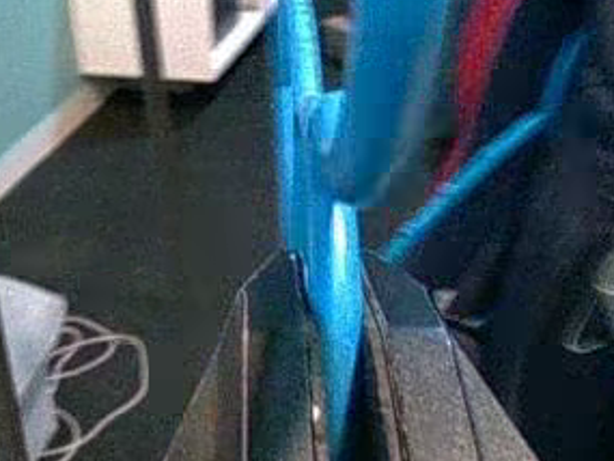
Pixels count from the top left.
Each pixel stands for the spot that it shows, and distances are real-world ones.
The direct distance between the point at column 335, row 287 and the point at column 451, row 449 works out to 1.9 cm.
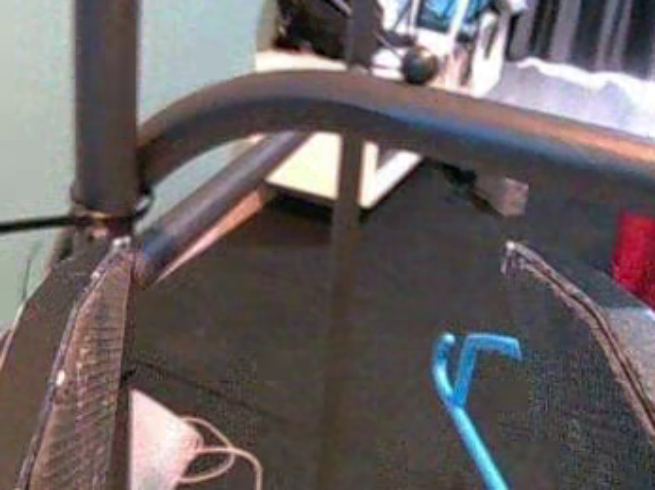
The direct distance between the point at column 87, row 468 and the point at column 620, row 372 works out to 5.7 cm.
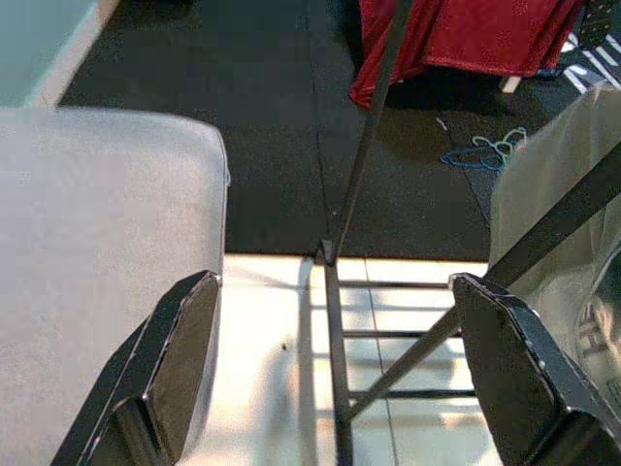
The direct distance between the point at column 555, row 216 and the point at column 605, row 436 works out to 18.7 cm.
